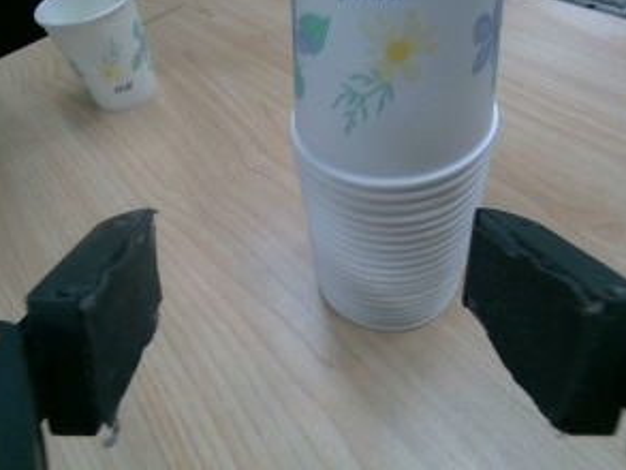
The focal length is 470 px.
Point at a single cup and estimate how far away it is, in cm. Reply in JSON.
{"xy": [103, 43], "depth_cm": 32.7}
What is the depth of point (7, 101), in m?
0.415
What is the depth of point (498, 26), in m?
0.130
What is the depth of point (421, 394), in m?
0.194
